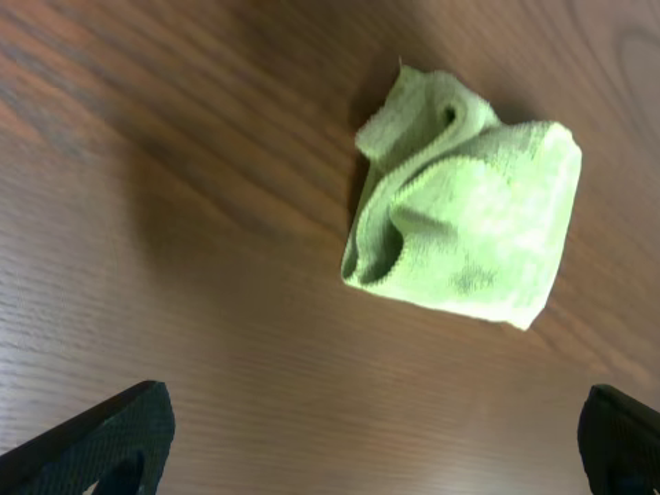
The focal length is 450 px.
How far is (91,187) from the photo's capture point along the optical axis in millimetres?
181

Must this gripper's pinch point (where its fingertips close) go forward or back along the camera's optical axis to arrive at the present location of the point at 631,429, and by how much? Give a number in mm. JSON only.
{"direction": "back", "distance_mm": 23}

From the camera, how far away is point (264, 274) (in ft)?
0.716

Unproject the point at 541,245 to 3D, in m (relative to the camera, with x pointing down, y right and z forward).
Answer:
(-0.001, 0.124, 0.251)

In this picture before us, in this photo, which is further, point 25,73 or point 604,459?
point 25,73

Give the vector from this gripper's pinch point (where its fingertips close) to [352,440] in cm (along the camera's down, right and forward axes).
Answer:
(7.8, 0.5, 16.2)

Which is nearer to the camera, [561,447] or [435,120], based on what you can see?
[435,120]

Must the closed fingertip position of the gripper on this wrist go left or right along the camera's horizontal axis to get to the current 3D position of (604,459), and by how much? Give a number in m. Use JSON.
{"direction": "right", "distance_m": 0.045}

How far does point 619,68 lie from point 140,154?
35.0 cm

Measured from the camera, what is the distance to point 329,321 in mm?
238

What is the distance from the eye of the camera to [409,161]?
7.64 inches

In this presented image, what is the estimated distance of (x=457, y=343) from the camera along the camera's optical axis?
0.285 metres

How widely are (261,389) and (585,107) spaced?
298 mm

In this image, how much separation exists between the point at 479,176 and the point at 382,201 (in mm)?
46

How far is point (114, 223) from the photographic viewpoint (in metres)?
0.186

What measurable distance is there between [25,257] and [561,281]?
0.330m

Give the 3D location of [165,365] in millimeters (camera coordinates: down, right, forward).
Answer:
(52, -72, 203)

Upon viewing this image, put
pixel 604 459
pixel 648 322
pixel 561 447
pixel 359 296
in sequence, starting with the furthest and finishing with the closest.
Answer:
pixel 648 322
pixel 561 447
pixel 359 296
pixel 604 459

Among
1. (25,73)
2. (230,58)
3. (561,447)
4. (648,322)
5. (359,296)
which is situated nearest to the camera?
(25,73)

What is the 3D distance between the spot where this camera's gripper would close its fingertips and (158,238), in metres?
0.133

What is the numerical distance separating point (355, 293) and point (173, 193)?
105 millimetres

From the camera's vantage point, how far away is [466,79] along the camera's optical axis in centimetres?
26.0

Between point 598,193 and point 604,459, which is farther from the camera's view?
point 598,193

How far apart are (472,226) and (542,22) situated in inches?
6.35

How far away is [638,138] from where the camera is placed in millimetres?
354

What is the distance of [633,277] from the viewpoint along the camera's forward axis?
0.380 meters

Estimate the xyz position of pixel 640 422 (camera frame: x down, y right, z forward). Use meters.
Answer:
(0.030, 0.052, 0.070)
